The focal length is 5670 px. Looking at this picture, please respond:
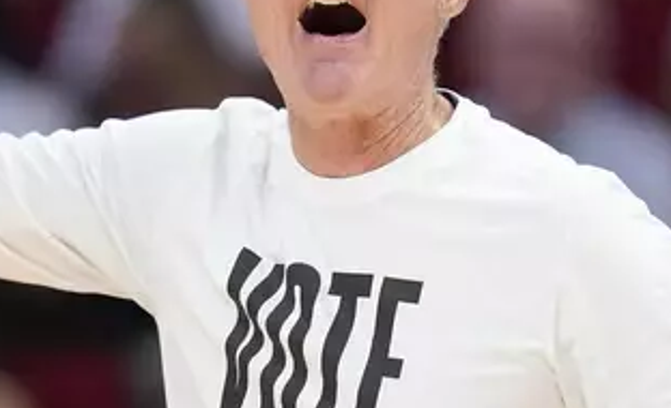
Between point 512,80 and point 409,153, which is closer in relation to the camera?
point 409,153

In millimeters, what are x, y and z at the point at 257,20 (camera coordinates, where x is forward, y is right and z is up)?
(7146, -99, 232)

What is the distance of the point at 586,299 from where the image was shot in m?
6.70

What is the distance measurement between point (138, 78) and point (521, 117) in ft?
3.87

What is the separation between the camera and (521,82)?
14.4 meters

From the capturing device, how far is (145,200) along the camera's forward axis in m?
7.50

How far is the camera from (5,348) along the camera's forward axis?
14071 millimetres

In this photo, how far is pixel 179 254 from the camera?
24.2 feet

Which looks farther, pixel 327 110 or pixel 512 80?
pixel 512 80

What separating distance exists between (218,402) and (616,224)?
67cm

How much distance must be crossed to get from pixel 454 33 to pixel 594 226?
9.34m

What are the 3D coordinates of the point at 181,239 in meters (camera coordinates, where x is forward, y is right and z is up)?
(7.38, -0.20, -0.05)

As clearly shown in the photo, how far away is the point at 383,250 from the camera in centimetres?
701

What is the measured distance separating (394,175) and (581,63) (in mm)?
7548

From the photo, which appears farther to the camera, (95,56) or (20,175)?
(95,56)

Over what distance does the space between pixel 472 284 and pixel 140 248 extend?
29.1 inches

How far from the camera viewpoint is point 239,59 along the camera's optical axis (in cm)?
1517

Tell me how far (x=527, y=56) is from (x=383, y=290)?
746 centimetres

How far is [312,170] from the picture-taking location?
23.9ft

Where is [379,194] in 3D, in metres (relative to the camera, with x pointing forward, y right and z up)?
(7.09, 0.06, 0.01)

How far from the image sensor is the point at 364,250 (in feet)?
23.1
